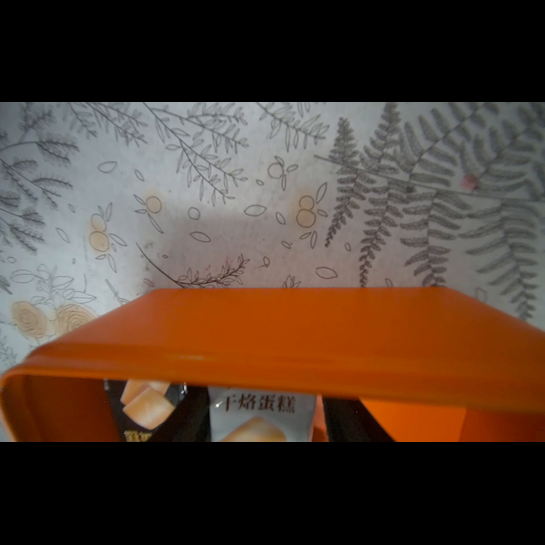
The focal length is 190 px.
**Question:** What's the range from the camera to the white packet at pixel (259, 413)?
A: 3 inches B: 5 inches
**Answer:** A

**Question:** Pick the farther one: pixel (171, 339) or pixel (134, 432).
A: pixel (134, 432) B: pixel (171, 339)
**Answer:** A

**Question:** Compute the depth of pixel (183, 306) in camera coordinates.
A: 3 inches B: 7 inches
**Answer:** A

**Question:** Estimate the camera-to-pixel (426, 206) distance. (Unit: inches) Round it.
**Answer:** 3 inches.

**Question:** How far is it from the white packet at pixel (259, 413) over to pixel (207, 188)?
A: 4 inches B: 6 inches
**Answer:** A

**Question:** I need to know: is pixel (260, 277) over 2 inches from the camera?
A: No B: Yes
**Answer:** B

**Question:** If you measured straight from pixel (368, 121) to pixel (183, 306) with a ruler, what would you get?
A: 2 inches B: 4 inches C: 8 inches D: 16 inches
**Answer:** B

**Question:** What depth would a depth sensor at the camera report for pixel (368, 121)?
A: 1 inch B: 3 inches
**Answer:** B

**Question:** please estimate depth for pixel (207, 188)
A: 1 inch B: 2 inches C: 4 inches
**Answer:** C

